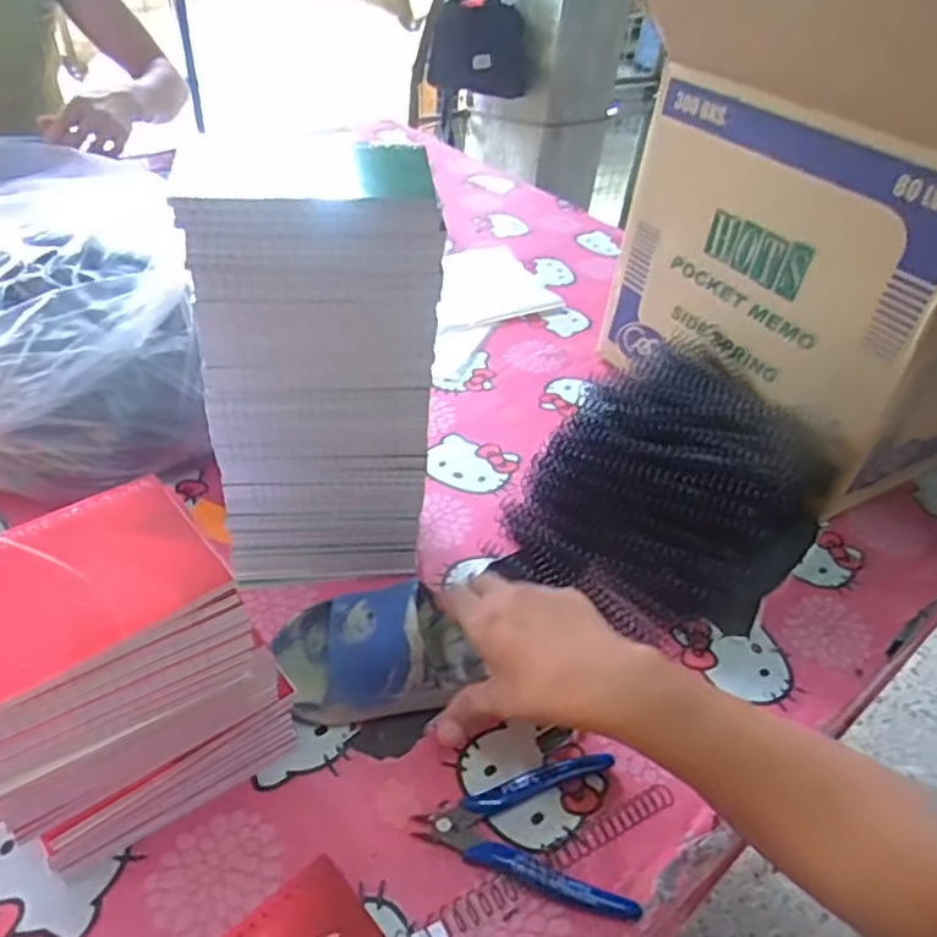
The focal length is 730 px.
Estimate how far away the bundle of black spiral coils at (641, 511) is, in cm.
57.8
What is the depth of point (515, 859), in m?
0.402
